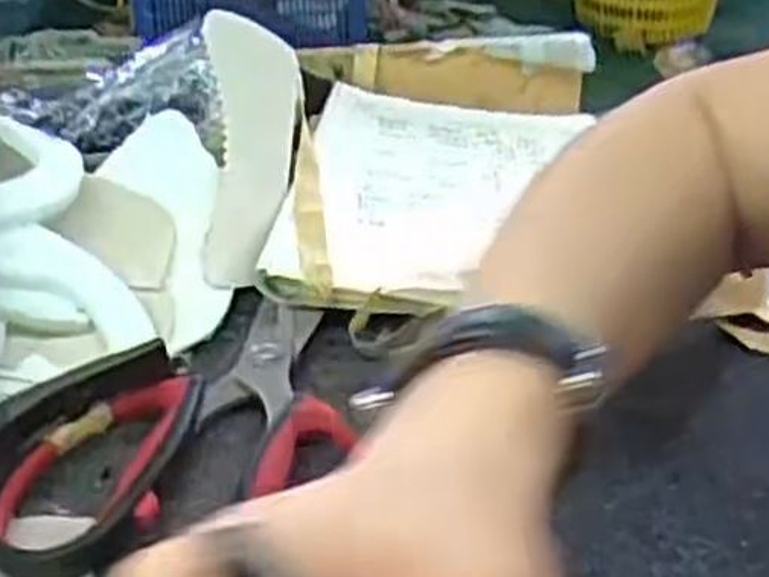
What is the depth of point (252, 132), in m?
0.481
